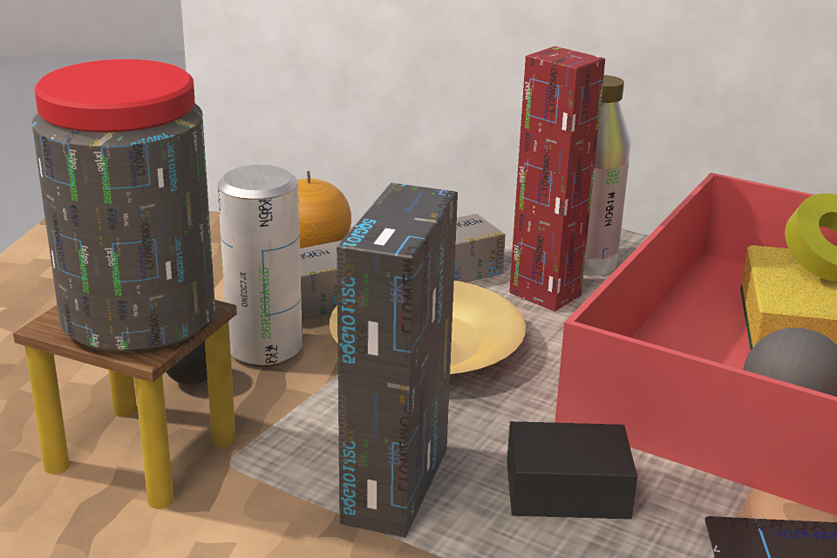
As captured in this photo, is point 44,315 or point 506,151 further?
point 506,151

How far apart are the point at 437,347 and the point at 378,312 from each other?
0.07m

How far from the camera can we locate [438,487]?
26.74 inches

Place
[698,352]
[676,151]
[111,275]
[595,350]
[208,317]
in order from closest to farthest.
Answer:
[111,275] < [208,317] < [595,350] < [698,352] < [676,151]

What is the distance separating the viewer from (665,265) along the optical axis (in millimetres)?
872

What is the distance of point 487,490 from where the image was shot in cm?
67.8

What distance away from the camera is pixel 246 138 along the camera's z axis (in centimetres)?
133.3

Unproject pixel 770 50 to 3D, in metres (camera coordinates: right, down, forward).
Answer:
(0.360, -0.234, 1.163)

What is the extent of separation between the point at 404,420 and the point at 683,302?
0.36 meters

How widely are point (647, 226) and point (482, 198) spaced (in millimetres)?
189

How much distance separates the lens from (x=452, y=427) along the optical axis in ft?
2.41

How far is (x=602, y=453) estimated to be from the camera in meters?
0.66

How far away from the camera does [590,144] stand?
835 millimetres

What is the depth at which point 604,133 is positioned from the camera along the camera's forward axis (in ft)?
2.89

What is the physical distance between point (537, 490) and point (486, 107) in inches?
26.82

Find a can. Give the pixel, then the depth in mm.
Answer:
[261, 262], 754 mm

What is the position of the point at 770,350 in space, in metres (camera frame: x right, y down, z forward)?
(0.221, 0.045, 0.713)

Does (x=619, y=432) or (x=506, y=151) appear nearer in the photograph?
(x=619, y=432)
